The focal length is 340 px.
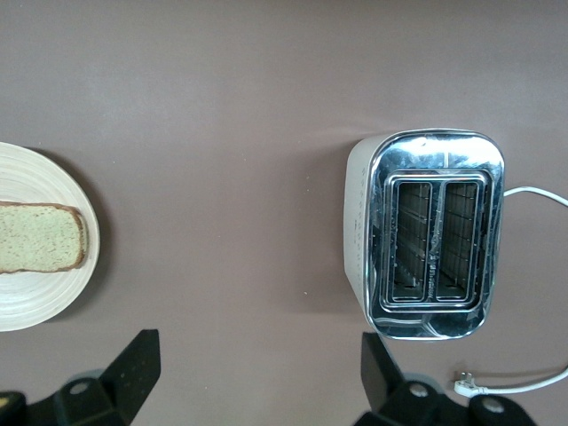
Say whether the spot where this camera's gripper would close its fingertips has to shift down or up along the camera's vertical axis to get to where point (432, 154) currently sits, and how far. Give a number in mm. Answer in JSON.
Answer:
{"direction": "up", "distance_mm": 124}

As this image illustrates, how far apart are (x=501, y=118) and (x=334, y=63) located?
0.280 m

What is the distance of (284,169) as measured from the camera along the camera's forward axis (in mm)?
555

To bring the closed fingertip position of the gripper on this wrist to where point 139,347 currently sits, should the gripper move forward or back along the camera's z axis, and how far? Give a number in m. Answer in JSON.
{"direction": "back", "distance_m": 0.034}

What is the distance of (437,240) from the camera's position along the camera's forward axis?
39.3 centimetres

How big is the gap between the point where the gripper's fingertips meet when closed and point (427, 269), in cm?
29.8

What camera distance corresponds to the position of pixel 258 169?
555 mm

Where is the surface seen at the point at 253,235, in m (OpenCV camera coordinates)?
(-0.055, 0.035, 0.574)

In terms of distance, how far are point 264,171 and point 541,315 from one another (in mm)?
543

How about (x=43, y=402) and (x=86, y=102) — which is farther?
(x=86, y=102)

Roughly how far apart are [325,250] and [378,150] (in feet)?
0.791

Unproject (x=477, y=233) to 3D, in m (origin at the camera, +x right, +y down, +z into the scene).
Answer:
(0.217, 0.022, 0.388)

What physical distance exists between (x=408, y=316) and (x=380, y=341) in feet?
0.976

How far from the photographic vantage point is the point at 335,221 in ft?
1.867

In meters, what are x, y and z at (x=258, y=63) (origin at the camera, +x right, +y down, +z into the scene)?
(-0.042, -0.233, 0.527)

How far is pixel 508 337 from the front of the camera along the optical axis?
60.3cm

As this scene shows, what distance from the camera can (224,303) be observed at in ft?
1.952

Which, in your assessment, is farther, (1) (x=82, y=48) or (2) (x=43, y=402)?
(1) (x=82, y=48)

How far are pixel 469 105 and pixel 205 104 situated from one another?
1.360ft

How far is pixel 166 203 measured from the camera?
0.567m

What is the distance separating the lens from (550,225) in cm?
56.9

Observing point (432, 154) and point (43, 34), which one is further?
point (43, 34)

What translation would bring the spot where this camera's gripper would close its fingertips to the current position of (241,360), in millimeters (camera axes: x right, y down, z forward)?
(-69, 203, 449)

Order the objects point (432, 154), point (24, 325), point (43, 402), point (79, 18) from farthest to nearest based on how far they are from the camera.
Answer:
point (24, 325) > point (79, 18) > point (432, 154) > point (43, 402)

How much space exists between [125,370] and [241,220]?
45.4cm

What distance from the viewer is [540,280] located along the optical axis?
0.585m

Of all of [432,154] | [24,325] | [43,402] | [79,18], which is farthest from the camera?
[24,325]
